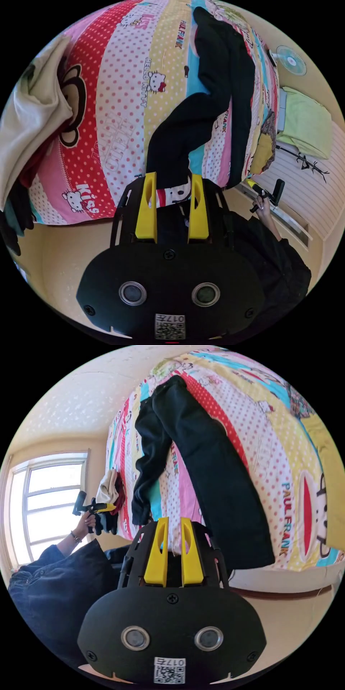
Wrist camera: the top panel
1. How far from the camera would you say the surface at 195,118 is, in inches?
10.0
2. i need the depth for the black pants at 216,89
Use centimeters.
23.7
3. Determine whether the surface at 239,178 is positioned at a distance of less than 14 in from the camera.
No.
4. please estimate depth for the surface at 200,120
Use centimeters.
26.5
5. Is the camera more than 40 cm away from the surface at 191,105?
No.
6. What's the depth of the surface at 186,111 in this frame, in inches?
9.3
